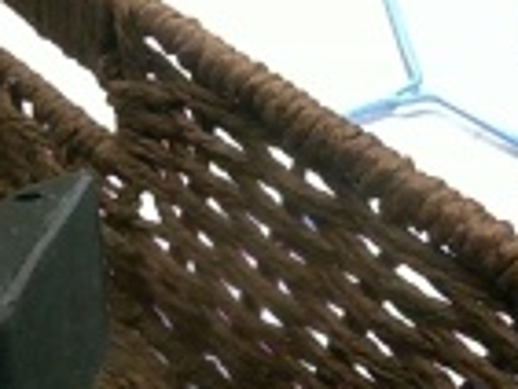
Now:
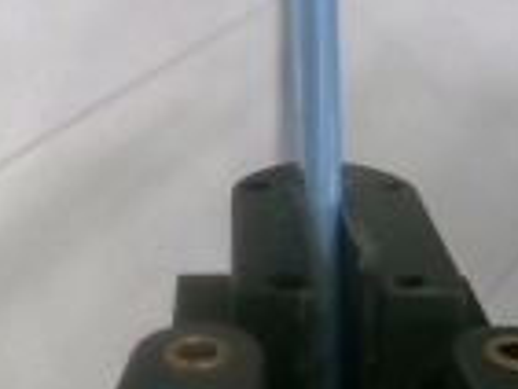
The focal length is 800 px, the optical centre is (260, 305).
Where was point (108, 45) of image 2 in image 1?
out of view
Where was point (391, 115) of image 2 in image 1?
out of view
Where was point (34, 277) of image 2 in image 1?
out of view
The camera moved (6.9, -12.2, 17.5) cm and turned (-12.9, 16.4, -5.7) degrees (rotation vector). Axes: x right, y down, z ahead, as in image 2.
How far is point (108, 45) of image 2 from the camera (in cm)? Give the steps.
In image 1: out of view, so can't triangulate
Estimated depth ~ 17.8 cm
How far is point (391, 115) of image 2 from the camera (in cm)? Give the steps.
In image 1: out of view, so can't triangulate
Estimated depth ~ 20.2 cm
